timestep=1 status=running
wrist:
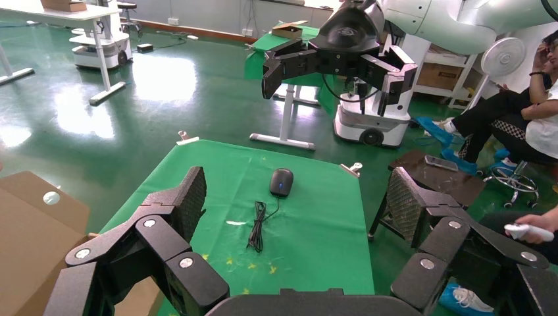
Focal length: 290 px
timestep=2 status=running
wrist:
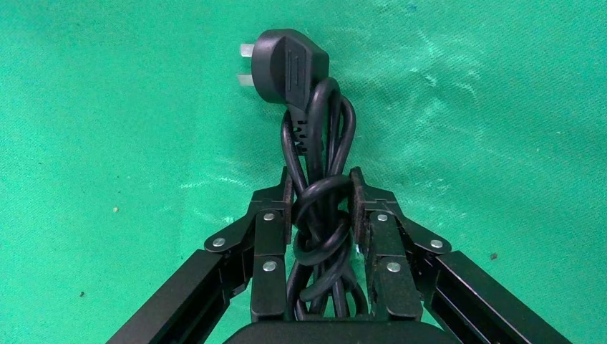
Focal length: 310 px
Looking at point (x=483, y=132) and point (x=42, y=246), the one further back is point (x=42, y=246).
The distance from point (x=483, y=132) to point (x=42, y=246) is 0.28 m.
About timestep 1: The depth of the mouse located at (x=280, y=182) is 0.76 m.
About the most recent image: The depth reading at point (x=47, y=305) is 0.21 m.
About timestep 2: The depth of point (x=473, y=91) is 0.16 m.
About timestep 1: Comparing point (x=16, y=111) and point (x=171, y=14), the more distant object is point (x=171, y=14).
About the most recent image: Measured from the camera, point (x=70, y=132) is 0.19 m away.
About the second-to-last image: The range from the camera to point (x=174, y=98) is 2.87 m.
